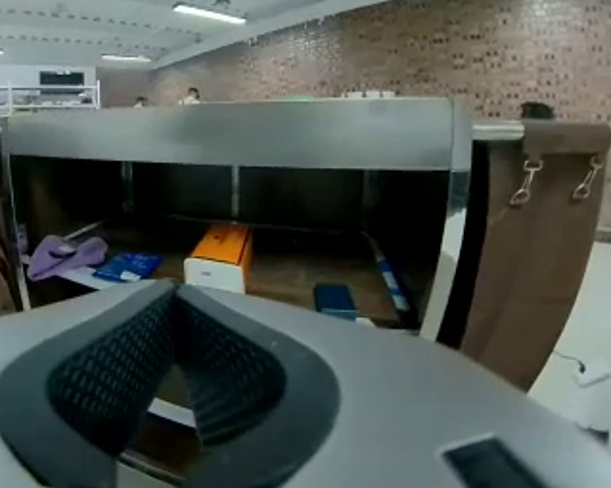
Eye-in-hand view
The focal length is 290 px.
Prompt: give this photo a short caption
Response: gripper facing a cluttered metal-framed shelf

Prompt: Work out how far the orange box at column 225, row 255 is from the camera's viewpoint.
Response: About 46.3 cm.

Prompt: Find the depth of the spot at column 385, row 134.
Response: About 32.9 cm.

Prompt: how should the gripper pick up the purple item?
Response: pinch a raised fold of it and lift gently so it doesn't drag its neighbours along.

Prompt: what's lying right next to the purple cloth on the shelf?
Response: a flat blue packet

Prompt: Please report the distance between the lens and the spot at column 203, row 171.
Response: About 77.7 cm.

